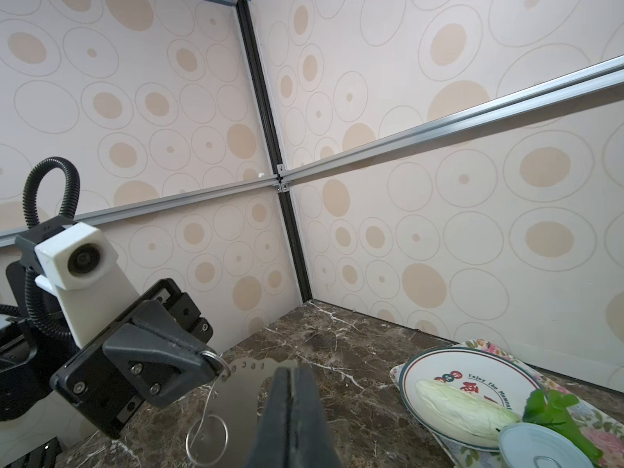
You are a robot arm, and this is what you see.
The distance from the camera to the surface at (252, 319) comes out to 86 cm.
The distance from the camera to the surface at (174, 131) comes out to 70 cm.
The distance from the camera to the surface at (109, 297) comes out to 19 cm.
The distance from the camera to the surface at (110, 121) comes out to 61 cm.
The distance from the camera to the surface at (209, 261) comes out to 77 cm.
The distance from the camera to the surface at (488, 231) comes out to 52 cm.
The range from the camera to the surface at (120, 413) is 19 cm.
